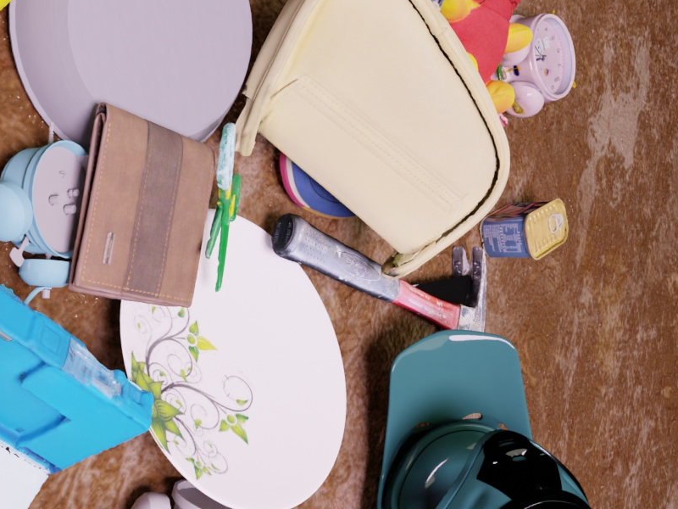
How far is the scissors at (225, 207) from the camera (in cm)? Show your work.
Opposite edges: (235, 134), (215, 288)
Actual size across the view ≈ 11.3 cm
Size in the image = √((235 - 215)² + (288 - 134)²) = 155 px
Focal length ≈ 780 px
Distance from the camera = focal length × actual size / size in the image = 780 × 11.3 / 155 = 56.9 cm
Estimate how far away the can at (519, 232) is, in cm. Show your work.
Opposite edges: (481, 237), (568, 226)
Actual size across the view ≈ 10.1 cm
Size in the image = √((568 - 481)² + (237 - 226)²) = 88 px
Distance from the camera = focal length × actual size / size in the image = 780 × 10.1 / 88 = 89.5 cm
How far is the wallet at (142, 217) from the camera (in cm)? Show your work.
Opposite edges: (151, 122), (124, 300)
Actual size across the view ≈ 12.0 cm
Size in the image = √((151 - 124)² + (300 - 122)²) = 180 px
Distance from the camera = focal length × actual size / size in the image = 780 × 12.0 / 180 = 52.0 cm
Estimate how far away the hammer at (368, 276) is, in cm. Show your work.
Opposite edges: (273, 250), (486, 287)
Actual size across the view ≈ 20.4 cm
Size in the image = √((486 - 273)² + (287 - 250)²) = 216 px
Distance from the camera = focal length × actual size / size in the image = 780 × 20.4 / 216 = 73.7 cm
